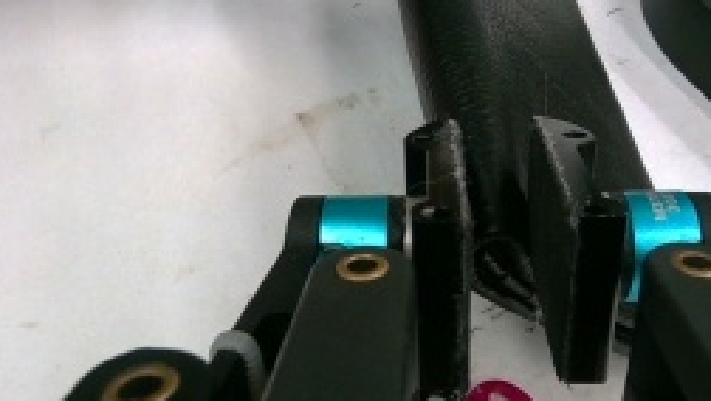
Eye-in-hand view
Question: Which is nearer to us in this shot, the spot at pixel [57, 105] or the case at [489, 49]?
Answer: case at [489, 49]

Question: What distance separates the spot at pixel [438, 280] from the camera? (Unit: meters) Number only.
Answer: 0.085

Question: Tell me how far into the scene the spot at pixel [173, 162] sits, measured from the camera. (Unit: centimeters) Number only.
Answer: 21.4

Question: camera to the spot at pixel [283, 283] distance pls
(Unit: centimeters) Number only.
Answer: 8.6

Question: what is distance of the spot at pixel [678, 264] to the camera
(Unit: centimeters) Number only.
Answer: 7.0

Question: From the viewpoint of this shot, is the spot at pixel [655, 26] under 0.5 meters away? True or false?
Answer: True

